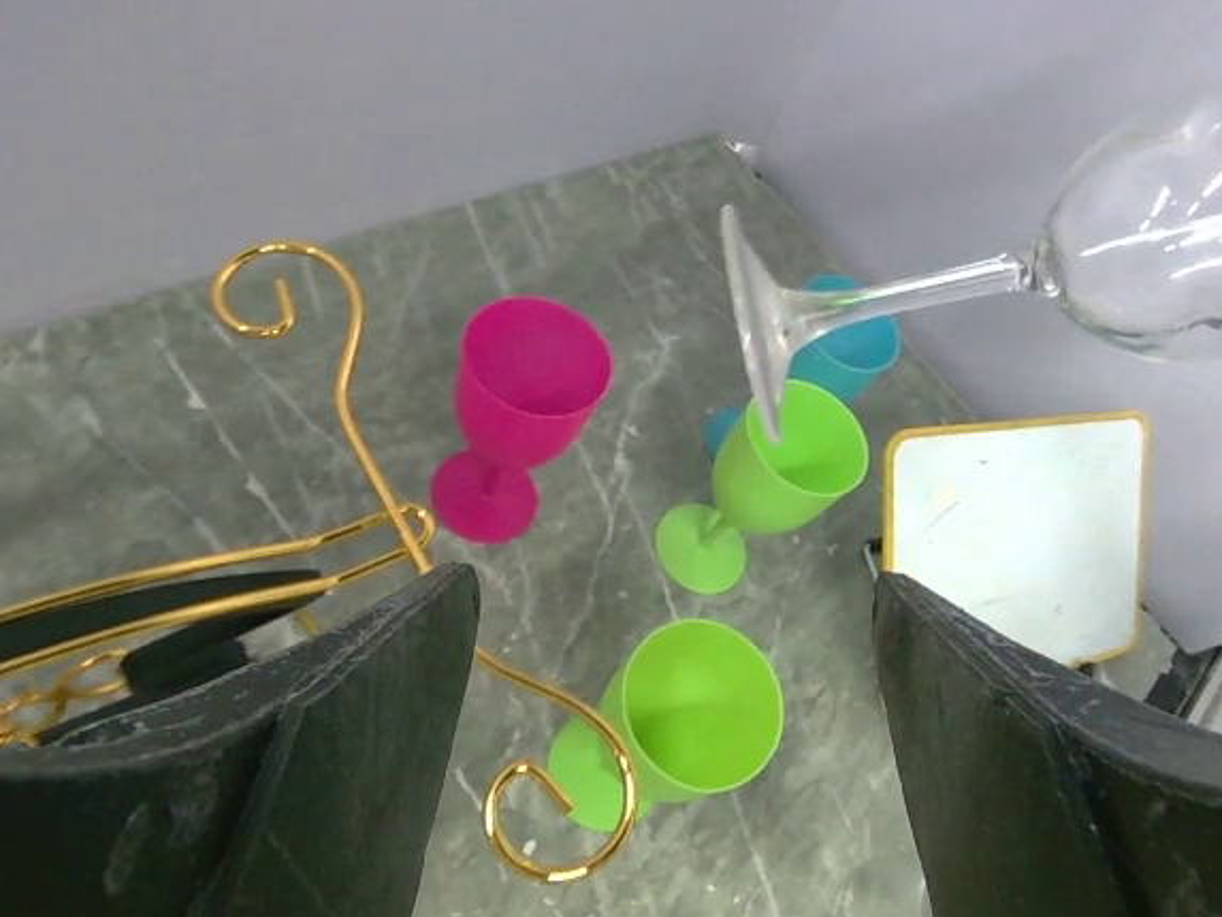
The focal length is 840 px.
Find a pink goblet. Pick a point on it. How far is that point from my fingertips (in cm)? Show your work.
Where the fingertips would meet: at (687, 586), depth ≈ 14.9 cm
Pink goblet: at (534, 378), depth ≈ 51.8 cm
Forward = object depth - fingertip depth = 51.8 - 14.9 = 36.9 cm
Right of the fingertips ≈ -9.2 cm
Down from the fingertips ≈ -8.2 cm
Distance = sqrt(forward^2 + right^2 + down^2) = sqrt(36.9^2 + (-9.2)^2 + (-8.2)^2) = 38.9 cm
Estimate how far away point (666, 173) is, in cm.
84.0
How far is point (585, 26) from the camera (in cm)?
63.6
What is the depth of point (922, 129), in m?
0.797
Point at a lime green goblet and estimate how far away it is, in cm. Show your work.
Location: (770, 487)
Edges: (722, 447), (790, 529)
Span in pixels = sqrt((790 - 722)^2 + (529 - 447)^2) = 107 px
Physical span ≈ 6.7 cm
Distance = focal length * physical span / span in pixels = 840 * 6.7 / 107 = 52.6 cm
